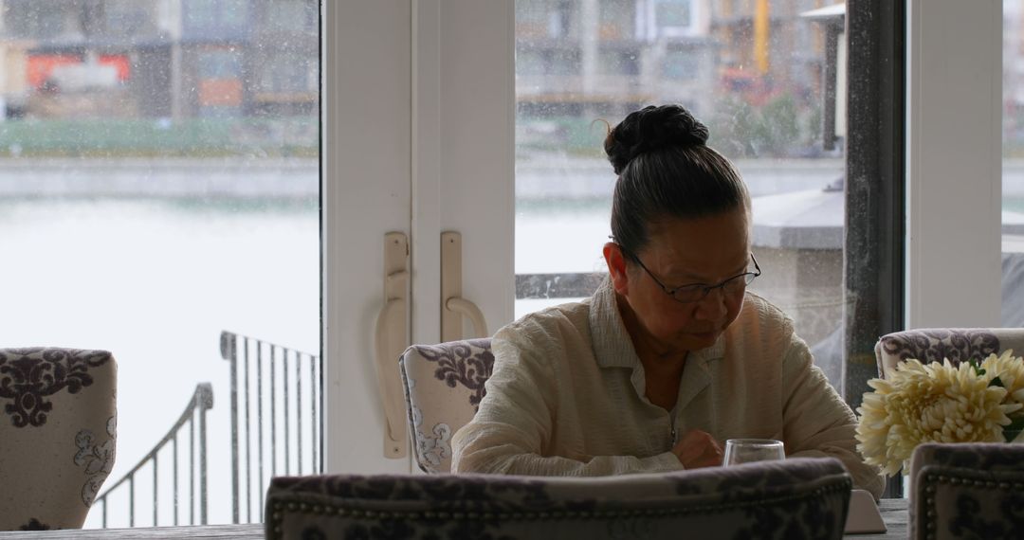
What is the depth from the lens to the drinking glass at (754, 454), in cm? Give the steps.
Opposite edges: (724, 453), (784, 446)
True size across the view ≈ 5.7 cm
Size in pixels = √((784 - 724)² + (453 - 446)²) = 60 px
Focal length ≈ 2550 px
Depth = focal length · true size / size in pixels = 2550 · 5.7 / 60 = 242.2 cm
